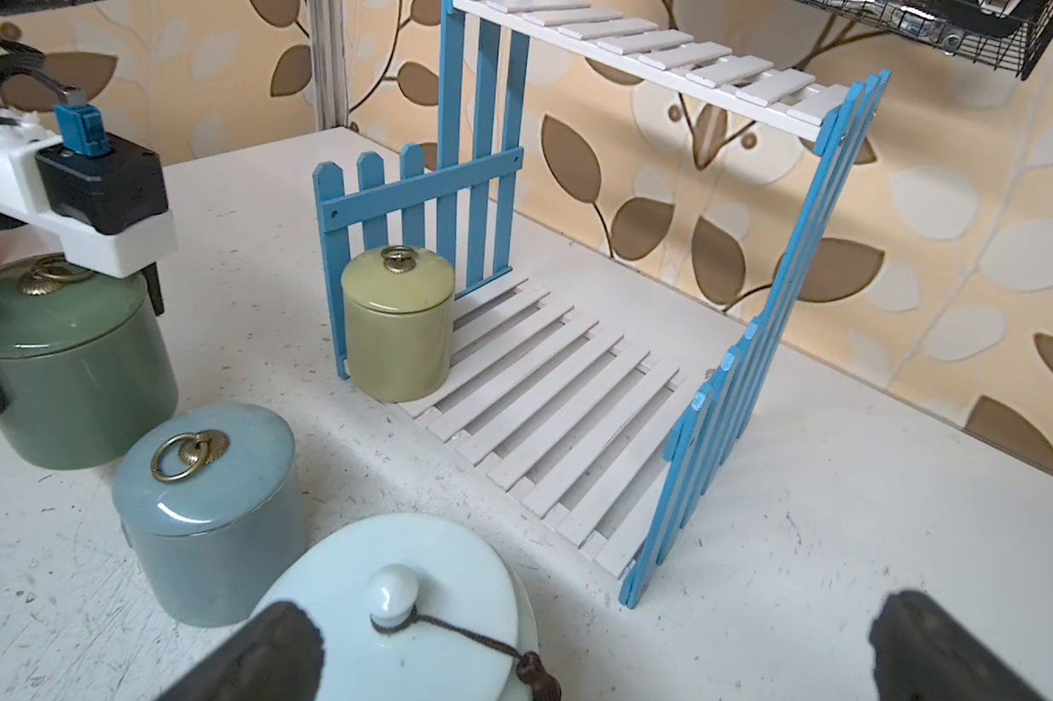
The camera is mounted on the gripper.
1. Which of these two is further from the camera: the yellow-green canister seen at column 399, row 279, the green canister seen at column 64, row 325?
yellow-green canister
